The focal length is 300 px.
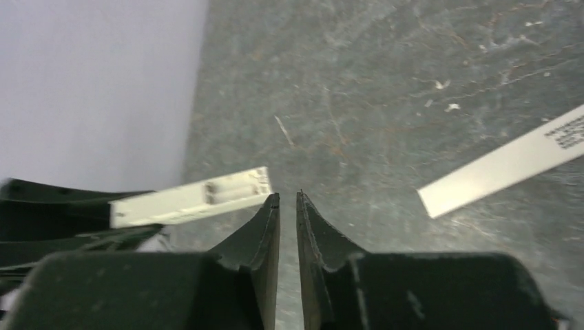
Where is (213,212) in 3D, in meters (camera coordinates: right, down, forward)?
(-0.073, 0.045, 0.280)

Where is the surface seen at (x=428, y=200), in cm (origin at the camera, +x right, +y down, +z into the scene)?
(12.4, 3.1, 26.6)

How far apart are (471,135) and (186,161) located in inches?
24.05

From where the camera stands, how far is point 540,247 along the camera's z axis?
0.673 feet

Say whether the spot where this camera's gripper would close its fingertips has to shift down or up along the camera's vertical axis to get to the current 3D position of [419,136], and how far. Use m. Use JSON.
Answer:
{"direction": "up", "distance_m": 0.045}

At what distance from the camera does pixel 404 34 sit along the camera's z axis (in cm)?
30.1

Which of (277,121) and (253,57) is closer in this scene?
(277,121)

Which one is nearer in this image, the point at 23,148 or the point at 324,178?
the point at 324,178

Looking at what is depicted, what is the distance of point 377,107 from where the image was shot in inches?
12.49

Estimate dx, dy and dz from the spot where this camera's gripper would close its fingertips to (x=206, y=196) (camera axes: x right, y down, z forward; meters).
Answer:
(-0.074, 0.010, 0.117)

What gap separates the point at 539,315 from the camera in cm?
3.0

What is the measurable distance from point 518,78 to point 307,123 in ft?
0.76

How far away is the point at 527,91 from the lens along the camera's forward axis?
0.22 m

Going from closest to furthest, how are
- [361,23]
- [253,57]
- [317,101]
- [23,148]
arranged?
[361,23] → [317,101] → [253,57] → [23,148]

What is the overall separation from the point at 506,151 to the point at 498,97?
0.143 ft

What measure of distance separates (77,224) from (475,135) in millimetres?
368

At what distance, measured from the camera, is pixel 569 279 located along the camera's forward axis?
0.19 meters

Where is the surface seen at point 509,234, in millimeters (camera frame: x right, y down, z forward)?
(163, 51, 219)

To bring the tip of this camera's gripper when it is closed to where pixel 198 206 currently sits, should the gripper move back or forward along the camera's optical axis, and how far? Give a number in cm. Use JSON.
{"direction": "forward", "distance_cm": 11.5}

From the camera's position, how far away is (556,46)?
8.22 inches

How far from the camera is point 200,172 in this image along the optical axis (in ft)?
2.11

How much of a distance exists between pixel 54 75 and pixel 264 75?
456 millimetres

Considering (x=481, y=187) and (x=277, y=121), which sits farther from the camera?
(x=277, y=121)

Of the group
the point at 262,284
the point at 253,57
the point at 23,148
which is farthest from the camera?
the point at 23,148

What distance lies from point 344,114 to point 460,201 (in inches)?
6.25

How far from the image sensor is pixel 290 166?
1.364ft

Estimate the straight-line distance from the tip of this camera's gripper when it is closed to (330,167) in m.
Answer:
0.22
